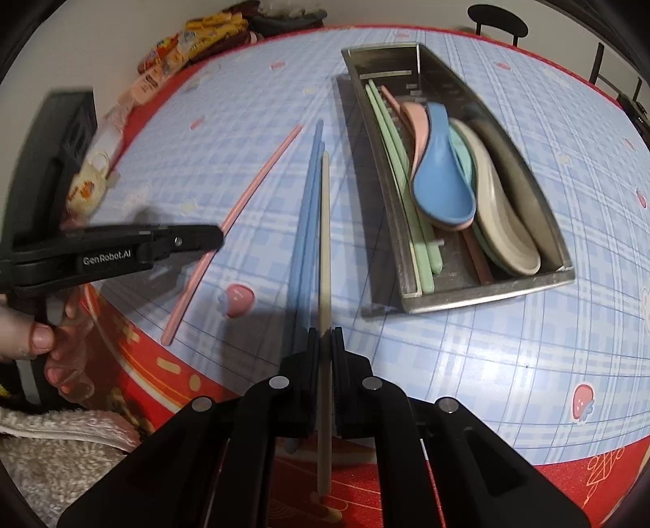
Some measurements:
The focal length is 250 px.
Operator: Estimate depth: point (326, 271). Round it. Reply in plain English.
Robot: I'd estimate 15 cm.
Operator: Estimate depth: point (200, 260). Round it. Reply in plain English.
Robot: I'd estimate 18 cm.
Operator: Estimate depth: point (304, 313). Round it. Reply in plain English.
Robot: I'd estimate 15 cm.
